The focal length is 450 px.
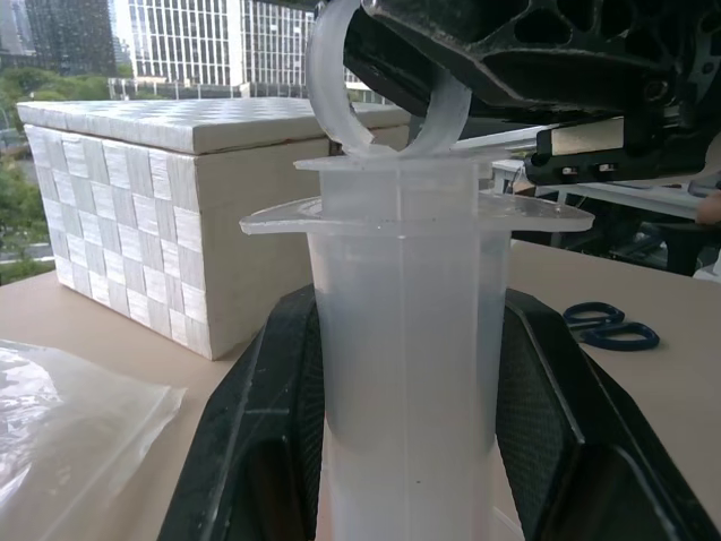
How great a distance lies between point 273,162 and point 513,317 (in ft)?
0.98

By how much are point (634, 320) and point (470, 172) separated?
0.46 m

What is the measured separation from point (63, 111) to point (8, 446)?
10.49 inches

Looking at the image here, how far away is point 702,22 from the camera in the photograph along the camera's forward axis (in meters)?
0.07

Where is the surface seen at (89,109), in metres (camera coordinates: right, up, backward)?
(-0.218, 0.130, -0.354)

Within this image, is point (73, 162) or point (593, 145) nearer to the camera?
point (593, 145)

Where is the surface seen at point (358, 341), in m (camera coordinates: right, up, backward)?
(0.000, -0.013, -0.080)

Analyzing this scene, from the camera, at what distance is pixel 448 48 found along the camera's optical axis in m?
0.06

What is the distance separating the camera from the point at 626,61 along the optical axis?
2.92 inches

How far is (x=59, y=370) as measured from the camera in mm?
265

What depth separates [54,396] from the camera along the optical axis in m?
0.24

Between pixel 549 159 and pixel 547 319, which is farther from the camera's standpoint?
pixel 549 159

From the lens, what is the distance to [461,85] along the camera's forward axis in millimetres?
80

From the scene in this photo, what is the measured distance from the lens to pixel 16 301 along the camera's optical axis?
0.41 metres

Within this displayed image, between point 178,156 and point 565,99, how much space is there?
275mm

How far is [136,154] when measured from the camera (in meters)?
0.32

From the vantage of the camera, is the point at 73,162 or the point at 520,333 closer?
the point at 520,333
